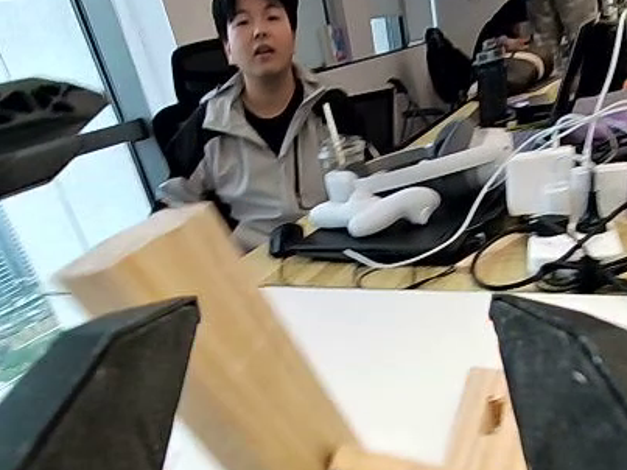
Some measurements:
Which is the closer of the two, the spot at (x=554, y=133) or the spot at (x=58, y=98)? The spot at (x=58, y=98).
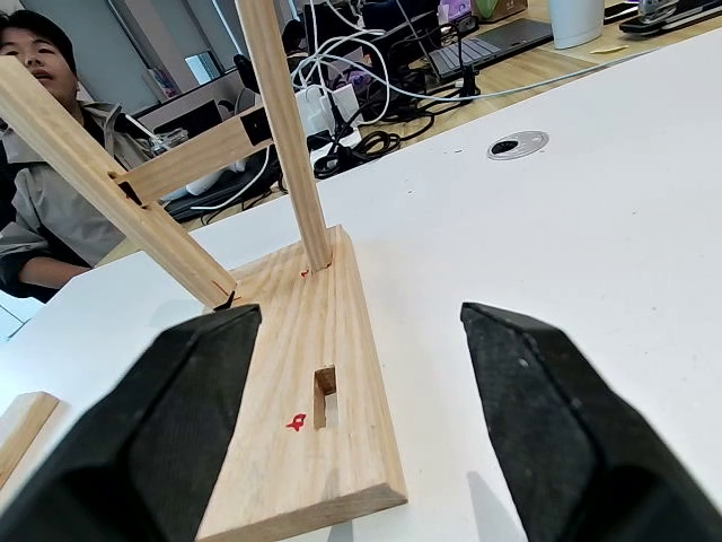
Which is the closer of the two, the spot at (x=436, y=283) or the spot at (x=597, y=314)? The spot at (x=597, y=314).
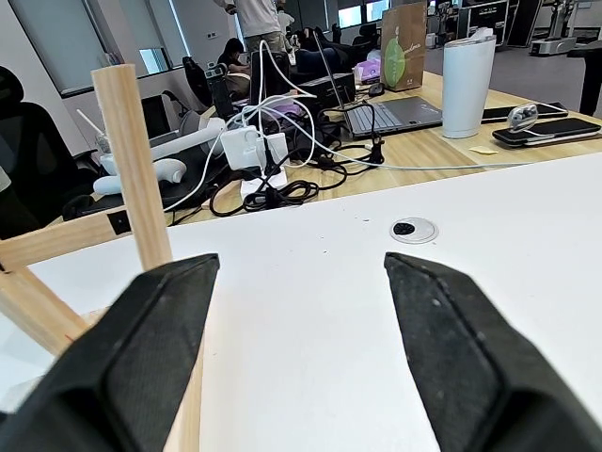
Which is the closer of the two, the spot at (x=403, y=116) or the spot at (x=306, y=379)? The spot at (x=306, y=379).
